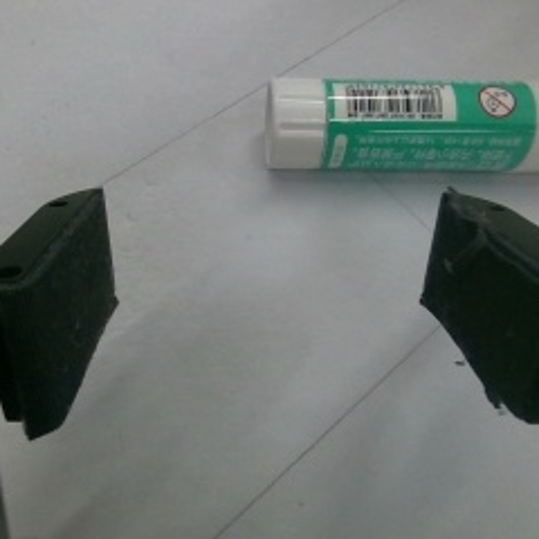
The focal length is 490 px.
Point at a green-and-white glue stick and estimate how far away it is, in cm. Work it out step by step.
Pixel: (448, 124)
Edges: (446, 168), (447, 81)
Apparent span = sqrt((447 - 446)**2 + (168 - 81)**2) = 87 px
Physical span ~ 2.3 cm
Distance from the camera = focal length * physical span / apparent span = 490 * 2.3 / 87 = 13.0 cm
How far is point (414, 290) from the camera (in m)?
0.134
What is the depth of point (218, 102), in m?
0.158
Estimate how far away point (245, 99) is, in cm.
15.9
